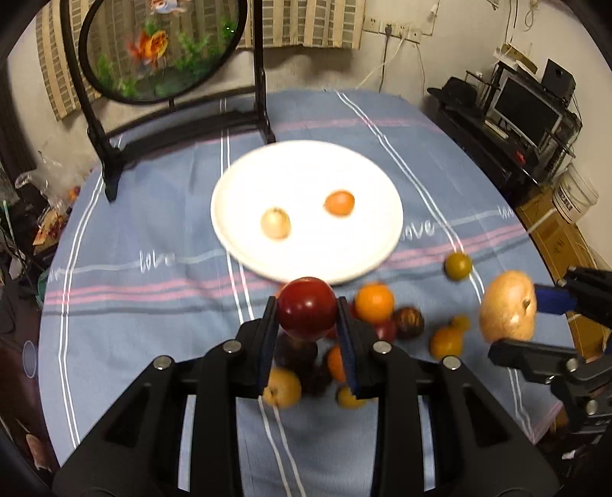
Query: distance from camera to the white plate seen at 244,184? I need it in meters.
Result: Approx. 0.333 m
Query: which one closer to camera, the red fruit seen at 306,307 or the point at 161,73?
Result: The red fruit seen at 306,307
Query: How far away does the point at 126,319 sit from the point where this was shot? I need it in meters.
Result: Approx. 0.219 m
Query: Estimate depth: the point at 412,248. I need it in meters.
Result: Approx. 0.299 m
